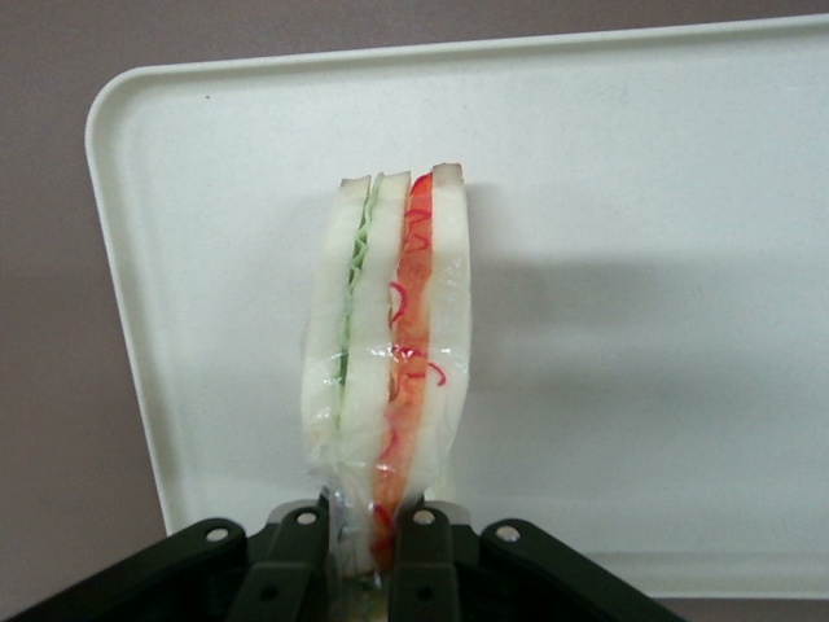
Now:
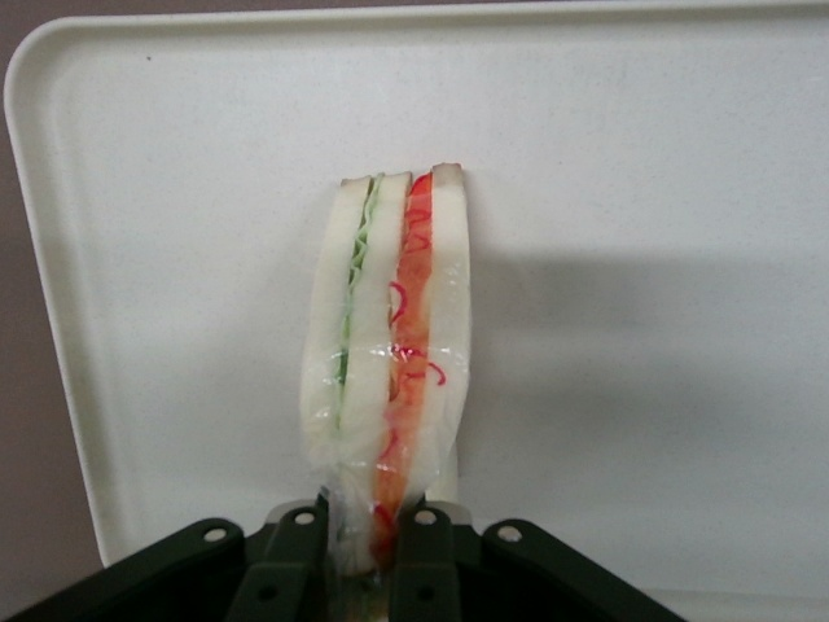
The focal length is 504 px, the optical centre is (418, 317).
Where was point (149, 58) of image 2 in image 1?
[208, 97]
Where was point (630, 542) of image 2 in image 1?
[650, 509]
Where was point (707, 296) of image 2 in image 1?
[709, 282]
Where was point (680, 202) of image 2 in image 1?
[680, 201]
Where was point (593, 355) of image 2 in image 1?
[610, 340]
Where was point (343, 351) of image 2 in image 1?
moved
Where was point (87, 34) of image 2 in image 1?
[155, 80]
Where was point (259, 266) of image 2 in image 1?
[308, 274]
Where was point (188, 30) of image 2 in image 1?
[242, 71]
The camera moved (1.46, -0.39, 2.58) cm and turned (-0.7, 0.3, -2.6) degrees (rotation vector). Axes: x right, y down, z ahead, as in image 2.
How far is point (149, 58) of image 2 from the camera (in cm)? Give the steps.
Match in image 1: (208, 97)
Lens distortion: small
Corrected for the turn = (208, 97) rotated by (0.7, -0.3, 2.6) degrees = (214, 80)
Disparity in x = 214 − 149 = 65 px
Pixels from centre = 214 − 418 = -204 px
Depth = (focal length × move right − pixels from centre × move ahead) ÷ disparity = (504 × 1.46 − (-204) × 2.58) ÷ 65 = (735.84 − (-526.32)) ÷ 65 = 1262.16 ÷ 65 = 19.4 cm
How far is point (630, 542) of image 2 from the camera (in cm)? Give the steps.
Match in image 1: (650, 509)
Lens distortion: small
Corrected for the turn = (650, 509) rotated by (0.7, -0.3, 2.6) degrees = (637, 512)
Disparity in y = 512 − 542 = -30 px
Pixels from centre = 512 − 317 = 195 px
Depth = (focal length × move down − pixels from centre × move ahead) ÷ disparity = (504 × (-0.39) − 195 × 2.58) ÷ (-30) = (-196.56 − 503.1) ÷ (-30) = -699.66 ÷ (-30) = 23.3 cm
